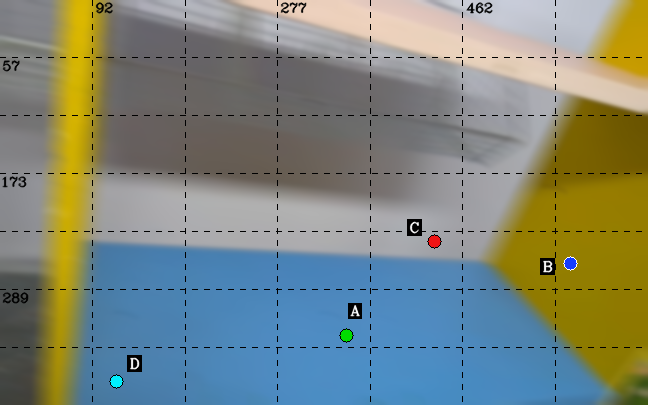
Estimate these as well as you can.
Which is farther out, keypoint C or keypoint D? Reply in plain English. Ranking keypoint C and keypoint D by depth, the farther comes out as keypoint C.
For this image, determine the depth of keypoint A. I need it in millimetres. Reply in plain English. From the lens, keypoint A is about 434 mm away.
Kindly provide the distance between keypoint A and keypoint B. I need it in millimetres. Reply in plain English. Keypoint A and keypoint B sit about 273 mm from each other.
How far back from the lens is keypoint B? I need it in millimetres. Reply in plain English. The distance from the camera to keypoint B comes out to 534 mm.
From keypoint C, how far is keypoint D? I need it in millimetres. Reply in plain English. Keypoint C and keypoint D sit about 644 mm from each other.
